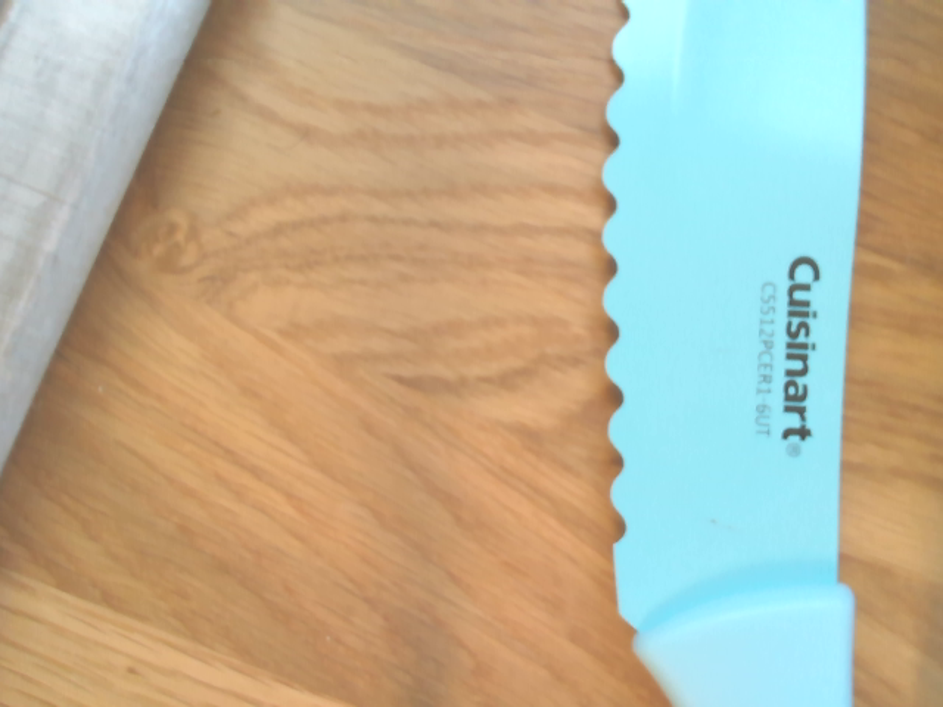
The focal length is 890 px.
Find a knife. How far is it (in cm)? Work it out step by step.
Pixel: (731, 176)
Opposite edges: (611, 350), (842, 354)
Apparent size = sqrt((842 - 611)**2 + (354 - 350)**2) = 231 px
Real size ~ 3.7 cm
Depth = focal length * real size / apparent size = 890 * 3.7 / 231 = 14.3 cm
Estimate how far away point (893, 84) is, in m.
0.149
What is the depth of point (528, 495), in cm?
14.6
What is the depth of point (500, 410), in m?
0.146
